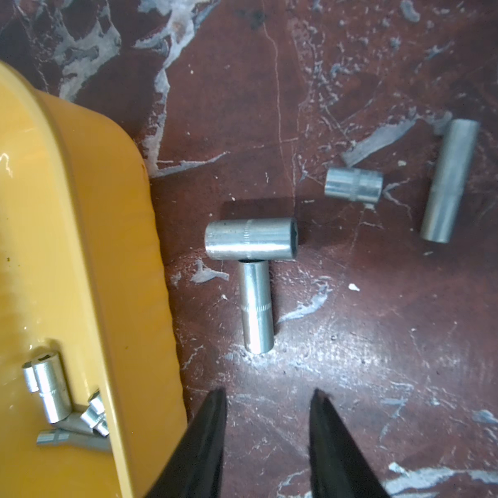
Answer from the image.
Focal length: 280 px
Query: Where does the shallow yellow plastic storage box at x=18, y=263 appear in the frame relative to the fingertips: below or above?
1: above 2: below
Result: 1: above
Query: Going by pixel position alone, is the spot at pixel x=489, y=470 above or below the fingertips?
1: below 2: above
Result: 1: below
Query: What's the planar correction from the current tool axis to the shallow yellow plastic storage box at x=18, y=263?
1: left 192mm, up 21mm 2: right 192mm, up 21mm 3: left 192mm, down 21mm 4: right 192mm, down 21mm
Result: 3: left 192mm, down 21mm
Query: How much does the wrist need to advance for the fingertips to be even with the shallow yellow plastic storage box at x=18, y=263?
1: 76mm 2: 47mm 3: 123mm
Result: 3: 123mm
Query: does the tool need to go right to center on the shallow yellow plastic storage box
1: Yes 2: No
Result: 2: No
